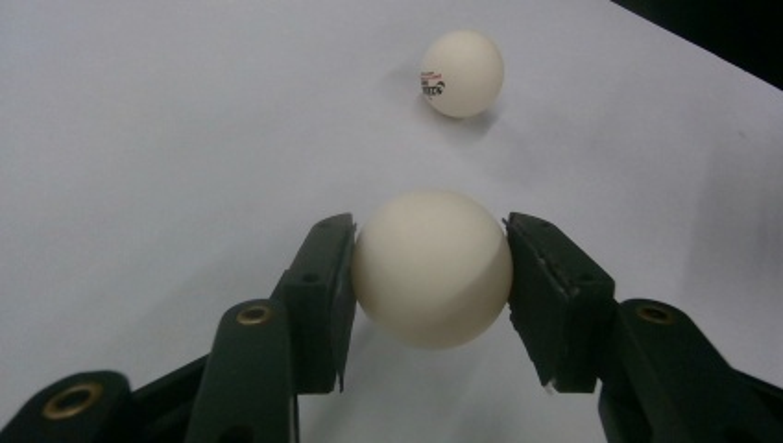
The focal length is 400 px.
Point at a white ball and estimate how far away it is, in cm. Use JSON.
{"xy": [464, 59], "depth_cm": 17.7}
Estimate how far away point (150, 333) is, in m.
0.125
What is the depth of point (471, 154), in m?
0.195
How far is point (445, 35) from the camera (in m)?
0.183
